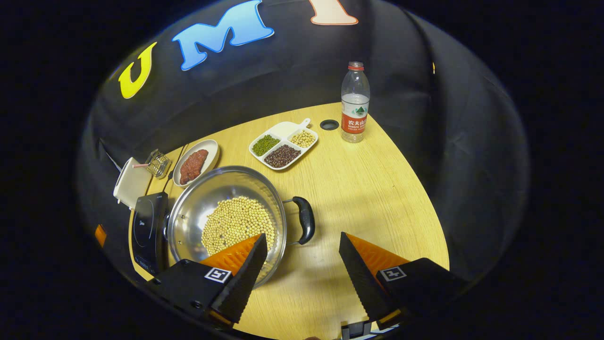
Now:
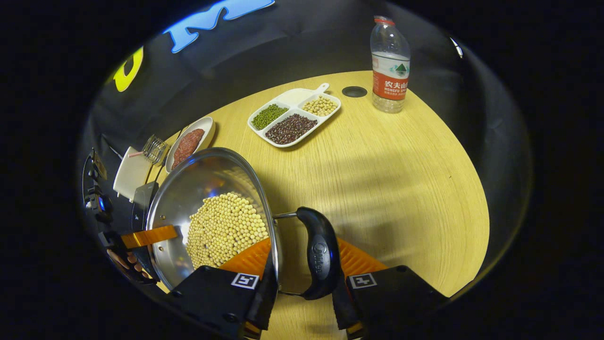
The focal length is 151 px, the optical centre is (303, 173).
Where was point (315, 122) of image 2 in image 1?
[299, 151]
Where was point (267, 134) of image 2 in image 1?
[265, 159]
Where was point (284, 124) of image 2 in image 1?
[277, 152]
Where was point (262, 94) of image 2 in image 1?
[257, 122]
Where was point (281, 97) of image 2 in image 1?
[274, 129]
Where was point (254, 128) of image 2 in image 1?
[255, 154]
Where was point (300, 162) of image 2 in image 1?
[289, 181]
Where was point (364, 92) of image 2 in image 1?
[336, 125]
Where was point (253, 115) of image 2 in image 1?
[253, 143]
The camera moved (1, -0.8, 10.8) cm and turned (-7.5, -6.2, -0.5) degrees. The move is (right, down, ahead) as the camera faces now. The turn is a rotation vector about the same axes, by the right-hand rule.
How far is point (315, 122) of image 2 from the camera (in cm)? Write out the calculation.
In image 1: (299, 151)
Lens distortion: too large to triangulate
Depth ≈ 23.2 cm
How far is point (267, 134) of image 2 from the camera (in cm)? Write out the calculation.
In image 1: (265, 159)
Lens distortion: too large to triangulate
Depth ≈ 24.7 cm
